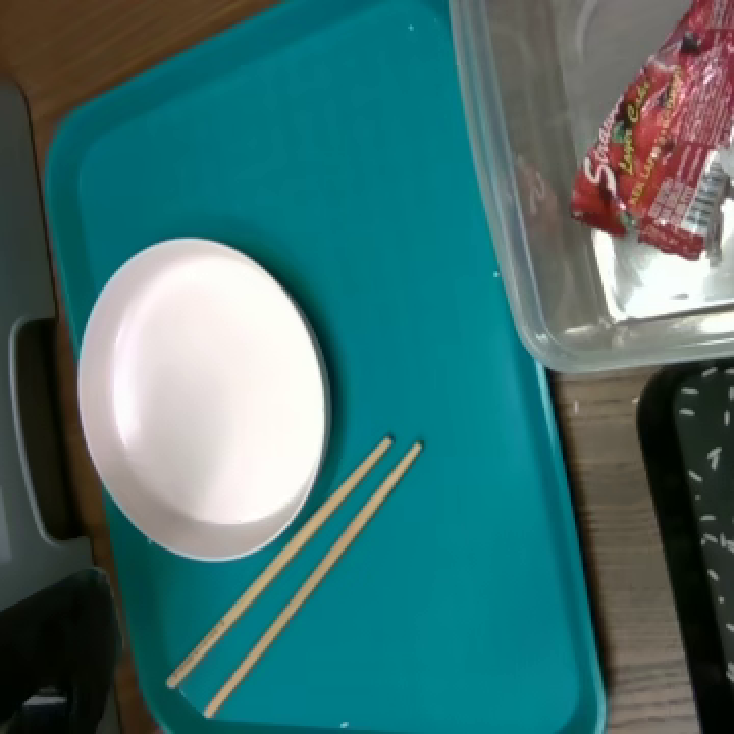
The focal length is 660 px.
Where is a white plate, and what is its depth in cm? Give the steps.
Location: (202, 384)
Endpoints: (202, 241), (202, 559)
Span in the image = 559 - 241 = 318 px
Physical span ≈ 19.0 cm
Distance = focal length × physical span / span in the image = 660 × 19.0 / 318 = 39.4 cm
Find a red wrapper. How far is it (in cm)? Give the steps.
Location: (651, 180)
Endpoints: (622, 97), (731, 133)
Span in the image = √((731 - 622)² + (133 - 97)²) = 115 px
Physical span ≈ 4.5 cm
Distance = focal length × physical span / span in the image = 660 × 4.5 / 115 = 25.8 cm
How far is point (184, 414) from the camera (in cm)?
41.3
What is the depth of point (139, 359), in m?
0.425
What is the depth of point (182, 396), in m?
0.411
